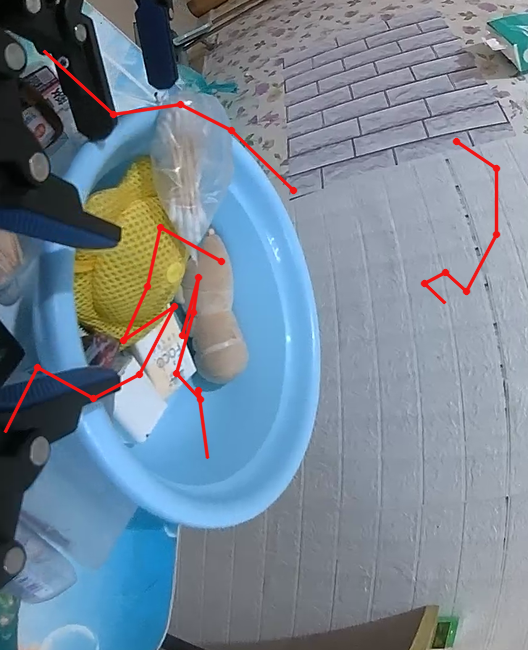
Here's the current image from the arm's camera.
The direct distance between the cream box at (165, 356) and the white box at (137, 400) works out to 0.05 m.
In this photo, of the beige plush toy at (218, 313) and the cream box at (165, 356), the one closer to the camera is the cream box.
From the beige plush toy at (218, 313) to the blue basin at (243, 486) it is 0.14 m.
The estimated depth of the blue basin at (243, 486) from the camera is 0.22 m.
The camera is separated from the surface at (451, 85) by 0.74 m.
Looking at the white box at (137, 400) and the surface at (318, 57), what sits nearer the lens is the white box at (137, 400).
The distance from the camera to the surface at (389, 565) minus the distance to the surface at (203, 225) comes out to 0.35 m.
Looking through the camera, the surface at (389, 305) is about 0.70 m away.
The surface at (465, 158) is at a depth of 0.68 m.
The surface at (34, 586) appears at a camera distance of 0.13 m.
